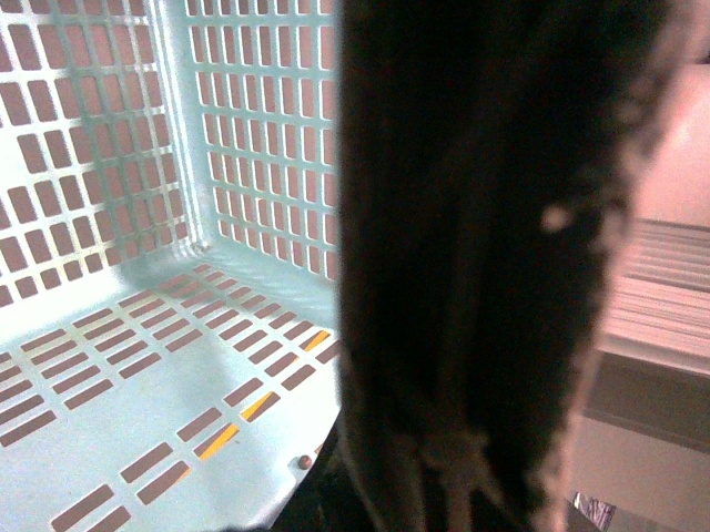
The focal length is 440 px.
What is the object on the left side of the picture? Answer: It is a pale plastic basket with rectangular holes.
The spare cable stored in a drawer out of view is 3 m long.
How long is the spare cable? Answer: The spare cable is 3 m long.
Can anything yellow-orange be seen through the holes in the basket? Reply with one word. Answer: Yes
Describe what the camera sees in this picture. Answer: A pale plastic basket with rows of rectangular holes fills the left side of the view. A dark, blurry object very close to the camera covers much of the middle. Pinkish and pale surfaces show on the right.
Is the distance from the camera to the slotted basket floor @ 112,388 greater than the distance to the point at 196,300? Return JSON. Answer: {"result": false}
